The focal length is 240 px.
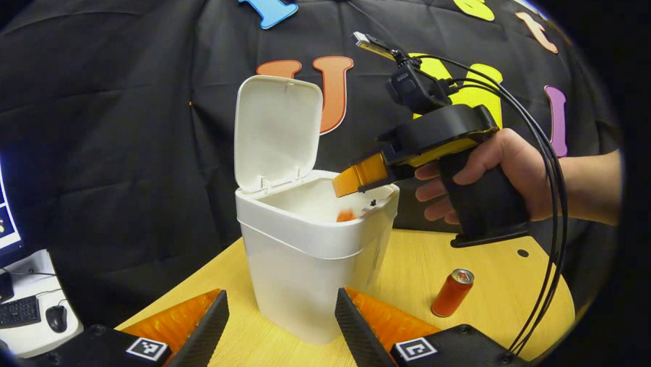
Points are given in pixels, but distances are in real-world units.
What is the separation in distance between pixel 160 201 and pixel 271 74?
61.4cm

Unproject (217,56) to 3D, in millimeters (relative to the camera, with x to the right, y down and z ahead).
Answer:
(-363, -533, 653)

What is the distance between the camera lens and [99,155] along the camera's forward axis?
44.6cm

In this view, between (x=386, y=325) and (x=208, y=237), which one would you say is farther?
(x=208, y=237)

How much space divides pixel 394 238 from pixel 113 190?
927 mm

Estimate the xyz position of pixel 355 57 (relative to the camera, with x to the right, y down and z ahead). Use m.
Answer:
(0.105, -0.428, 0.600)

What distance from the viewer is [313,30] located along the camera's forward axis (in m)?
0.595

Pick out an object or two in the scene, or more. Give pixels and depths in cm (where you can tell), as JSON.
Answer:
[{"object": "white desktop bin", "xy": [304, 272], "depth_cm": 25.1}, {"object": "paper", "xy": [345, 216]}, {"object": "orange pop can", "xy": [452, 292], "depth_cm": 33.8}]

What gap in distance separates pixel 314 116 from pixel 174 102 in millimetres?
585

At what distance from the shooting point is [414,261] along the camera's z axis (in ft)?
1.877

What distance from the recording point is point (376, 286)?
1.551 ft

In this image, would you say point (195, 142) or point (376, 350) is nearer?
point (376, 350)

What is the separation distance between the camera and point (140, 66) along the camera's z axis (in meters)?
0.492

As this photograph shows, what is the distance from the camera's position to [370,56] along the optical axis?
1.933 ft

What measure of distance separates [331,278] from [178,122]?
2.508 feet

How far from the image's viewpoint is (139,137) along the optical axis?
55.4 centimetres

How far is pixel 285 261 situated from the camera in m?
0.265

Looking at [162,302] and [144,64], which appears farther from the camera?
[144,64]
